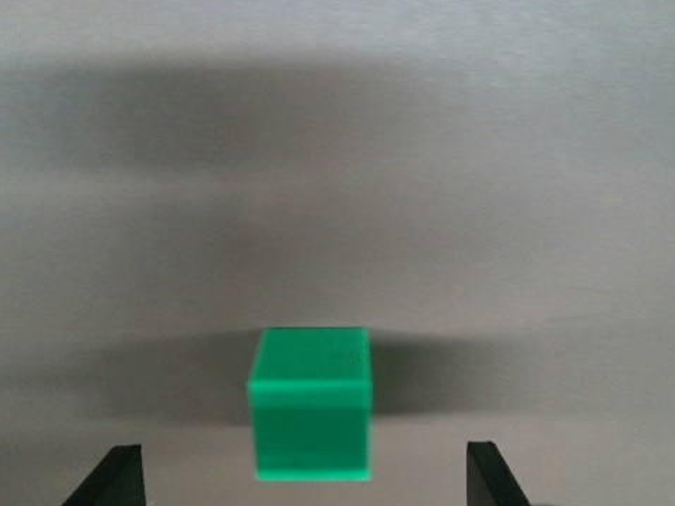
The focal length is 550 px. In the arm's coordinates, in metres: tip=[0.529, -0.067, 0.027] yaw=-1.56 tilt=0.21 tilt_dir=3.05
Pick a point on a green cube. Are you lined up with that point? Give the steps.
Green cube: at (308, 384)
Spot straight below the gripper: (306, 452)
Error right in the image ≈ 0.002 m
Error up in the image ≈ 0.024 m
Image right, in the arm's axes = (cos(yaw), sin(yaw)) = (cos(-1.56), sin(-1.56)) = (0.011, -1.000)
Image up, in the arm's axes = (-sin(yaw), cos(yaw)) = (1.000, 0.011)
Move = error right × image right + error up × image up = 0.002 × (0.011, -1.000) + 0.024 × (1.000, 0.011) = (0.024, -0.002) m
New position = tip + move = (0.529, -0.067) + (0.024, -0.002) = (0.553, -0.069) m
Distance to move = √(0.024² + (-0.002)²) = 0.024 m
Lined up (within 0.02 m)? 0.024 ≥ 0.02, so no
